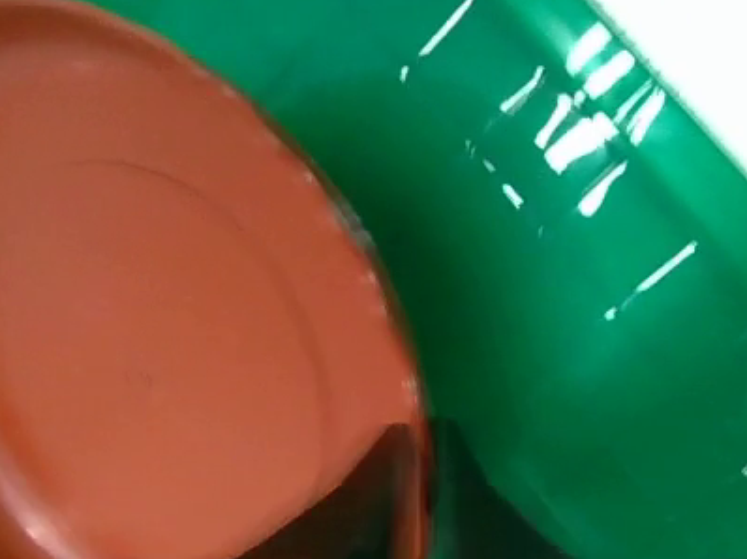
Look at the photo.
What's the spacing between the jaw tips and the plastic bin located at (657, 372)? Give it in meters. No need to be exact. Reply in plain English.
The straight-line distance between the gripper tips and the plastic bin located at (657, 372) is 0.07 m.
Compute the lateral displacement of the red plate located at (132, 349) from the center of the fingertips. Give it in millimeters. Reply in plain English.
With respect to the gripper tips, the lateral displacement of the red plate located at (132, 349) is 67 mm left.
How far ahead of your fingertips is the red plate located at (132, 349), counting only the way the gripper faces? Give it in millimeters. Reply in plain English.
Only counting the approach direction, the red plate located at (132, 349) is forward of the fingertip plane by 25 mm.
